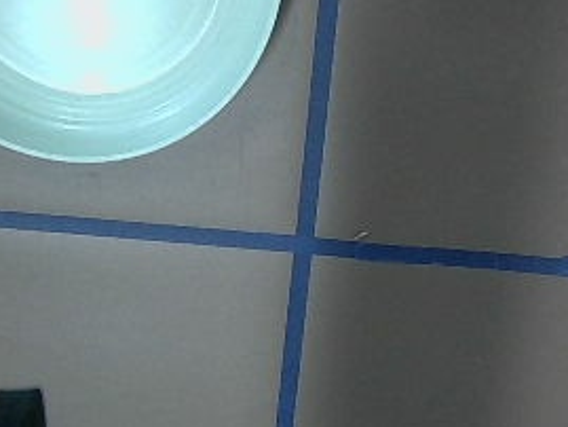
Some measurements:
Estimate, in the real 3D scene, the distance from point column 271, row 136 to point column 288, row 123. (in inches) 0.4
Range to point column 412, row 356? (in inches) 21.3
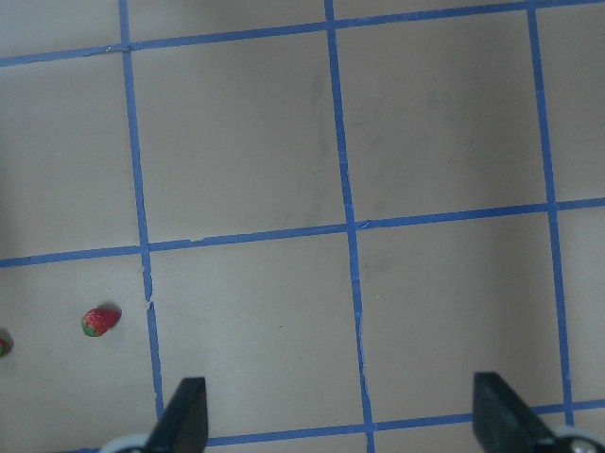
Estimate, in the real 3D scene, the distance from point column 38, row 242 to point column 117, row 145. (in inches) 5.8
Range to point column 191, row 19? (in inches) 20.0
